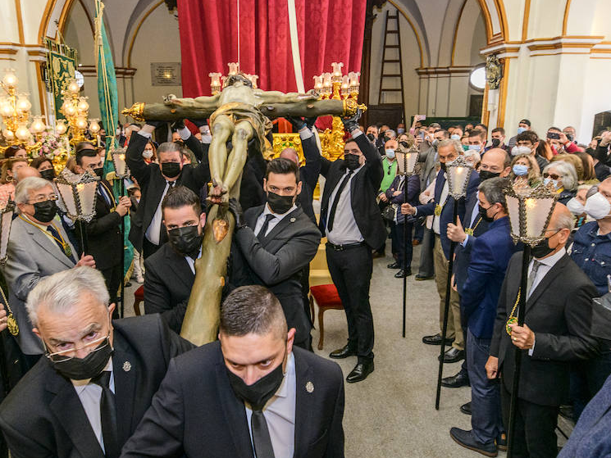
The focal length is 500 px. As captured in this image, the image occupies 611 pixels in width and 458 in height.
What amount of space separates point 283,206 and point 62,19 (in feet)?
32.7

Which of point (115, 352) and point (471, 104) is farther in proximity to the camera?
point (471, 104)

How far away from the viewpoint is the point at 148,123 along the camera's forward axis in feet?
13.3

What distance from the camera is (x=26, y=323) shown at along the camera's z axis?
305 cm

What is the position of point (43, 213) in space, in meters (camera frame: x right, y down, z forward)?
(-1.70, -0.11, 3.18)

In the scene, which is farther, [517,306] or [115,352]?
[517,306]

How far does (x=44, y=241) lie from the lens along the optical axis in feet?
10.3

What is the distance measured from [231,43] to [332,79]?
4.83 m

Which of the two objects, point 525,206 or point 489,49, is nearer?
point 525,206

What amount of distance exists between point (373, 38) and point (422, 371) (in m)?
16.7

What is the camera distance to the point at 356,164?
4421 millimetres

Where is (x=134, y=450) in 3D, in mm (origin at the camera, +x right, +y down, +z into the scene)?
(-573, 735, 1700)

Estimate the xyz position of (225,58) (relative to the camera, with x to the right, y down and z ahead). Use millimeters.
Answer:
(-1623, -3472, 9940)

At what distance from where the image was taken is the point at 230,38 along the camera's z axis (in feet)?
32.3

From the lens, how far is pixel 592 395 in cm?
345

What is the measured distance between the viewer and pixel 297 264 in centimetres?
312

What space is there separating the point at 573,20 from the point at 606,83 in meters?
2.21

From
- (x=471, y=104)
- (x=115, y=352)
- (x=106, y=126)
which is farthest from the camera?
(x=471, y=104)

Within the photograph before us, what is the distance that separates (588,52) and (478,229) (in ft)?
26.0

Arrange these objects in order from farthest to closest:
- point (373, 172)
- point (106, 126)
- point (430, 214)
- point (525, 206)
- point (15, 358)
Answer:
point (106, 126), point (430, 214), point (373, 172), point (15, 358), point (525, 206)

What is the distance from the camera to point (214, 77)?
205 inches

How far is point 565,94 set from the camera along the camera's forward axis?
10.0 metres

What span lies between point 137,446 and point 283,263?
1.50 metres
